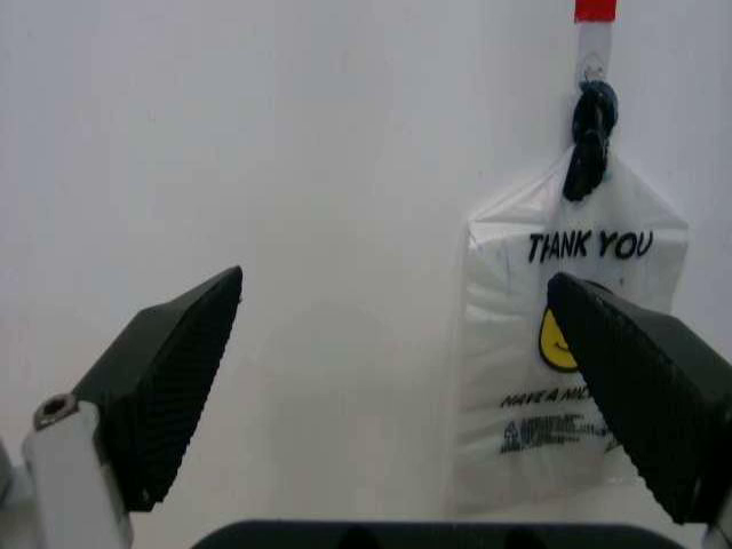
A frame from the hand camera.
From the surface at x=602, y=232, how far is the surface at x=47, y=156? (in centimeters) About 61.4 cm
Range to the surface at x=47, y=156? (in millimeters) About 360 mm
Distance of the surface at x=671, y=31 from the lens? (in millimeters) About 427 mm
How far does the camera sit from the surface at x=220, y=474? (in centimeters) About 44.7 cm
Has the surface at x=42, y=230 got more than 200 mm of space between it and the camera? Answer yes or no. Yes
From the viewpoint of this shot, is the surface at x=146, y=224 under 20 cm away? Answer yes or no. No
